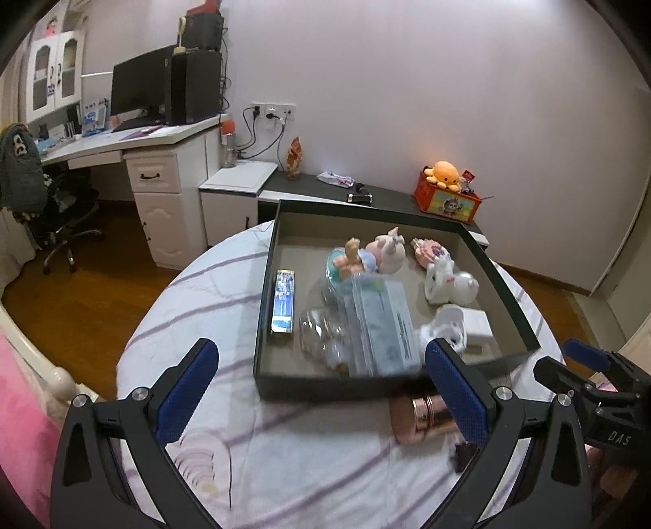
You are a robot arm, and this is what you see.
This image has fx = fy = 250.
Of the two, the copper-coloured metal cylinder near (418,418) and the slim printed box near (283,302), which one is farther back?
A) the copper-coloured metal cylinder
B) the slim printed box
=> B
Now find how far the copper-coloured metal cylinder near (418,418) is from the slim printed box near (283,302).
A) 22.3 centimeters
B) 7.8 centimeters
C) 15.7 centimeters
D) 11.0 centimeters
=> C
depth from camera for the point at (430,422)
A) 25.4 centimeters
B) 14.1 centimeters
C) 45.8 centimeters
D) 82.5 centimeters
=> B
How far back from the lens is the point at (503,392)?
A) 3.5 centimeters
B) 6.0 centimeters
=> B
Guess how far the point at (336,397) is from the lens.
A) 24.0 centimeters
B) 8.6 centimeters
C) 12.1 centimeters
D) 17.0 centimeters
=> D
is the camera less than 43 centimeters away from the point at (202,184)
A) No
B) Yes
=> A
